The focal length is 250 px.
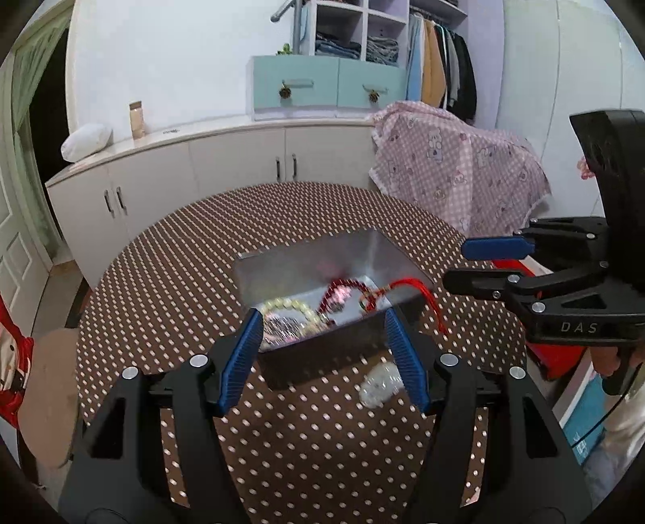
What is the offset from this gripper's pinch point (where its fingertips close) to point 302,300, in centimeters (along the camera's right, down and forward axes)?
(-2.1, 1.6, 11.4)

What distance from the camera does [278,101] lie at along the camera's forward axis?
0.879 metres

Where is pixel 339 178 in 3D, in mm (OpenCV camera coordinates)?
(67, -315, 1075)

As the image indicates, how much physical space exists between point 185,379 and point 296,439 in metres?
0.122

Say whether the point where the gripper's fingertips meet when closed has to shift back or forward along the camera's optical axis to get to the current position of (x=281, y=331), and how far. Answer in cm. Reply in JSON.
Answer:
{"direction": "forward", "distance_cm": 7.7}

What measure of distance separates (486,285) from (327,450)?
5.88 inches

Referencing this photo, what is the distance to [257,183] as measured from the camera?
0.954 metres

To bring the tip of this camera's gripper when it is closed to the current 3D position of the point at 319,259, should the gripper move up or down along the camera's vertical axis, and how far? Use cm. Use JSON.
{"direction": "up", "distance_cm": 2.5}

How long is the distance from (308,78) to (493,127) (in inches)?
41.74

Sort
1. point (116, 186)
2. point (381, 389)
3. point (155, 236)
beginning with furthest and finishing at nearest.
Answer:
point (116, 186) → point (155, 236) → point (381, 389)

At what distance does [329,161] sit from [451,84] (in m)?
0.817

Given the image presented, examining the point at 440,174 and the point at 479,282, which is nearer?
the point at 479,282

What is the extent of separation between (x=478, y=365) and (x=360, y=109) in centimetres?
111.7

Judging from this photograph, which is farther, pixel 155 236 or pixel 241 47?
pixel 241 47

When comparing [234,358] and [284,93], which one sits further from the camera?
[284,93]

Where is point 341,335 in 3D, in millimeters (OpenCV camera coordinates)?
(11, 56, 153)

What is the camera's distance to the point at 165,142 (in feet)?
2.370

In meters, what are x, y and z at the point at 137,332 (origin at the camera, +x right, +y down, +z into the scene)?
(-0.191, 0.085, 0.191)

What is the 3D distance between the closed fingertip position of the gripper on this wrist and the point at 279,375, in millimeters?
65

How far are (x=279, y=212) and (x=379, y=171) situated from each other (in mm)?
815

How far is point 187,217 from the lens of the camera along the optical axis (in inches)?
14.79

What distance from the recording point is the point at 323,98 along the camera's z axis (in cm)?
93.3

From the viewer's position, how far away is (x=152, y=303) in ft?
0.738

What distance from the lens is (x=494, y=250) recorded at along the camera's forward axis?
154mm

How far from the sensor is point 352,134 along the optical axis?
976 millimetres

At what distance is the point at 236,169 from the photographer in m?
0.891

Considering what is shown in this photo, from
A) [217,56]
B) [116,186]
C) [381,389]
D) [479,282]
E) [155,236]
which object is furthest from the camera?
[217,56]
